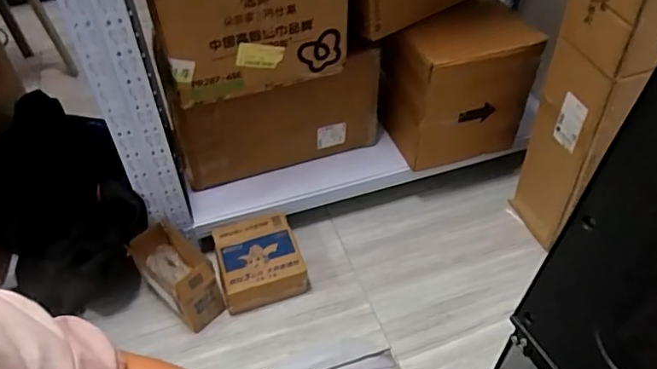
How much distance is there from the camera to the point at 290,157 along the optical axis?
4.849 ft

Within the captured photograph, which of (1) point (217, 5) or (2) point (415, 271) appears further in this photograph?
(2) point (415, 271)

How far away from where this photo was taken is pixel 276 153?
1.471 m

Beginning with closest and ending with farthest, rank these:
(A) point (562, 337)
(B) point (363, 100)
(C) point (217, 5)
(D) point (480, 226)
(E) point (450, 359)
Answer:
(A) point (562, 337) < (C) point (217, 5) < (E) point (450, 359) < (B) point (363, 100) < (D) point (480, 226)

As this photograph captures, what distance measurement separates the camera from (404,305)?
4.283 ft

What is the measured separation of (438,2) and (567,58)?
1.085ft

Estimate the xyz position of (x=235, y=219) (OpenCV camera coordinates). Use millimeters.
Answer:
(-248, 93, 1384)

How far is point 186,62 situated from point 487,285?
0.915 metres

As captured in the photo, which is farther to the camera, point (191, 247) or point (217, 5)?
point (191, 247)

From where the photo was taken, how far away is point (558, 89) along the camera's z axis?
1209 millimetres

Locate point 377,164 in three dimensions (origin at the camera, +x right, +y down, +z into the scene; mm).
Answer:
(142, -57, 1493)

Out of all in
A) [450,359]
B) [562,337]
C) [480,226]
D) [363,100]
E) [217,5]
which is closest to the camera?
[562,337]

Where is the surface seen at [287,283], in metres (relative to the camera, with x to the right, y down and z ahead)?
(-0.100, 0.245, 1.288)

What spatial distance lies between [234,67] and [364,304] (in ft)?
2.165

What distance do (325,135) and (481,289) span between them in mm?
583

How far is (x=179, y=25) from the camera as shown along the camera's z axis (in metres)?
1.055

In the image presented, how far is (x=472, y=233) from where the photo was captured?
1491 mm

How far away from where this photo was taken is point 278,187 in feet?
4.714

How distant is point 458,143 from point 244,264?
0.657 m

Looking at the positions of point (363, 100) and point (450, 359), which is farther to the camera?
point (363, 100)

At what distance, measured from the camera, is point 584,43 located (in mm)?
1101

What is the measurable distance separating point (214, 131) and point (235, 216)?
0.812 feet

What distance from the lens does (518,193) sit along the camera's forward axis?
5.081 feet
